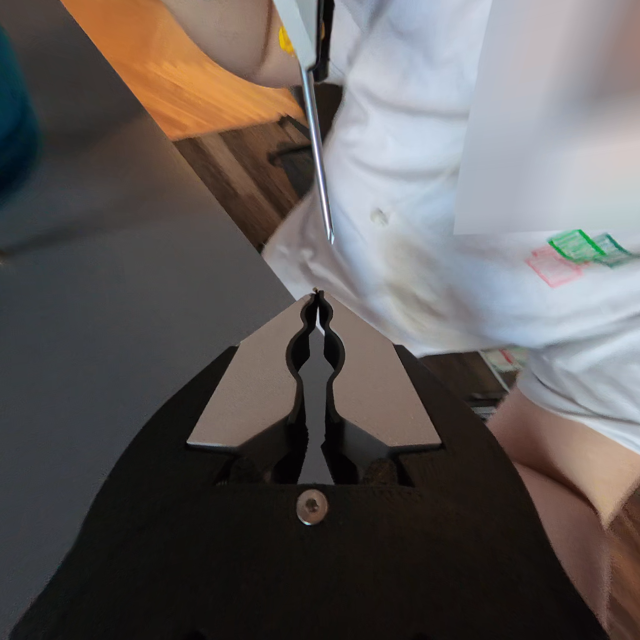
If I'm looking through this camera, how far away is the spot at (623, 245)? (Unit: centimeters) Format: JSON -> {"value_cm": 18.1}
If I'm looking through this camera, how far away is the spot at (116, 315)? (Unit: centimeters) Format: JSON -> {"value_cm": 15.4}
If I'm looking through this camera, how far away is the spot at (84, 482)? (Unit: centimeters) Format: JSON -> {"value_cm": 12.9}
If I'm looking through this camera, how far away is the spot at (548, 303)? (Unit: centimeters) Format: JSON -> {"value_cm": 22.3}
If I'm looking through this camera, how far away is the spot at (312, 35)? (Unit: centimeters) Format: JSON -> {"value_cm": 9.1}
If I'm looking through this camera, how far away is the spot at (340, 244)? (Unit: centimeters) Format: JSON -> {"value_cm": 33.8}
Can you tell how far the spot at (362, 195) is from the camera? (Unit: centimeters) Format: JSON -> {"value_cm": 30.9}
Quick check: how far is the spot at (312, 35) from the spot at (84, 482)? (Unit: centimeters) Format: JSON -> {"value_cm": 21.0}
